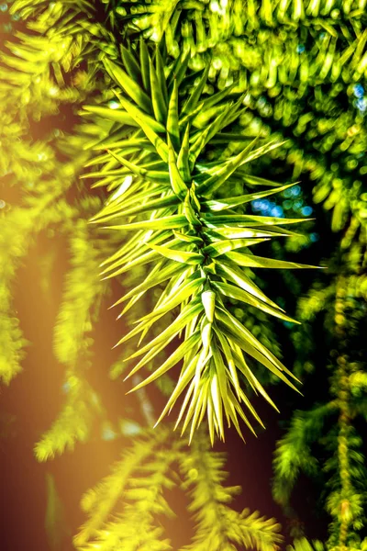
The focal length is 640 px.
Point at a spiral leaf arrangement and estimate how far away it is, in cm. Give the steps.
Pixel: (188, 233)
Endpoints: (141, 40), (221, 437)
Span in the image = sqrt((221 - 141)^2 + (437 - 40)^2) = 405 px
Real span ≈ 15.0 cm
Depth = focal length * real span / span in the image = 640 * 15.0 / 405 = 23.7 cm
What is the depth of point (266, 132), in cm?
25.9
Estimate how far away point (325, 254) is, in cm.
28.2
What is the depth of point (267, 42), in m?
0.24
